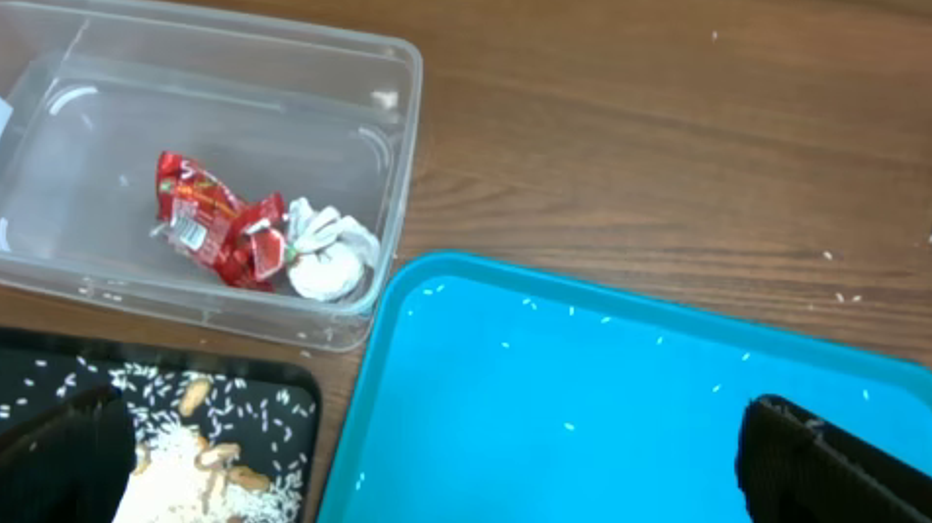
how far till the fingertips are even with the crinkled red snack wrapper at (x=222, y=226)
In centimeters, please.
Looks like 31.1 centimeters.
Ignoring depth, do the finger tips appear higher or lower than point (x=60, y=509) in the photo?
In the photo, the finger tips appear higher than point (x=60, y=509).
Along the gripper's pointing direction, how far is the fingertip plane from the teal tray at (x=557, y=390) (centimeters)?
Estimated 26.1 centimeters.
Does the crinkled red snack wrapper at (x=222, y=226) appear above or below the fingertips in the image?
The crinkled red snack wrapper at (x=222, y=226) appears above the fingertips in the image.
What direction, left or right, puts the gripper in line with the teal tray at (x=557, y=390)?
Right, judging by the image.
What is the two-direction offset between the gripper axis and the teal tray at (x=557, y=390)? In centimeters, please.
It's 8.1 centimeters right and 23.8 centimeters down.
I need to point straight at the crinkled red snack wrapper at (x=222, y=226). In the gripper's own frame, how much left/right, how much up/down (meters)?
You'd move 0.148 meters left and 0.138 meters down.
